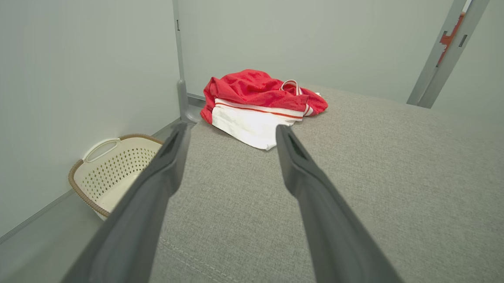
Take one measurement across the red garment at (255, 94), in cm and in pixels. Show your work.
True size ≈ 20.0 cm
Edges: (205, 98), (308, 90)
Size in the image = √((308 - 205)² + (98 - 90)²) = 103 px
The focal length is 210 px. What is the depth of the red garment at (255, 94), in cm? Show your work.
Distance = focal length × true size / size in the image = 210 × 20.0 / 103 = 40.8 cm
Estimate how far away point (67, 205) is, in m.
0.599
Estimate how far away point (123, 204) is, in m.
0.064
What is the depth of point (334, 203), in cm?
6.3
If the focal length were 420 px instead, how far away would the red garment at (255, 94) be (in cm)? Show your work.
Distance = focal length × true size / size in the image = 420 × 20.0 / 103 = 81.6 cm
